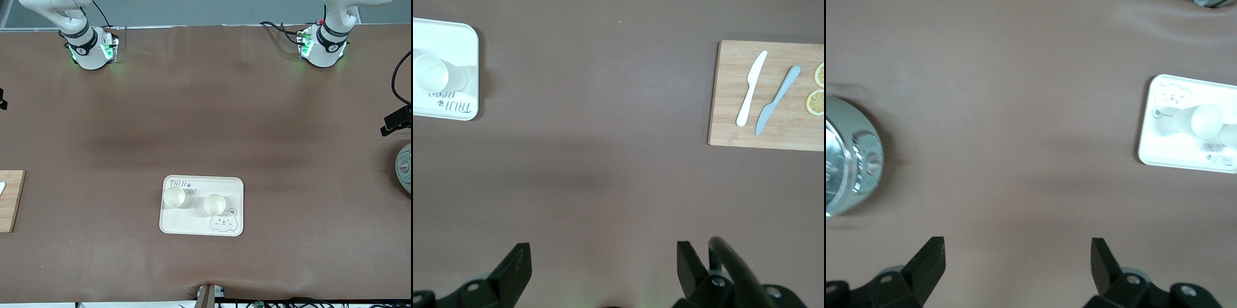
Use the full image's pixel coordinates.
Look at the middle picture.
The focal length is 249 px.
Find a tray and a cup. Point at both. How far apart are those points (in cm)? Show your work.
Tray: pixel (451, 109), depth ~ 60.2 cm
Cup: pixel (432, 72), depth ~ 55.2 cm
Offset across the image ~ 7.5 cm
Depth offset = 60.2 - 55.2 = 5.0 cm
Total distance = sqrt(offset across the image**2 + depth offset**2) = sqrt(7.5**2 + 5.0**2) = 9.0 cm
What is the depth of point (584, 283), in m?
0.68
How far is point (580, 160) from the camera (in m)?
0.62
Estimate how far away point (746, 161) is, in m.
0.61
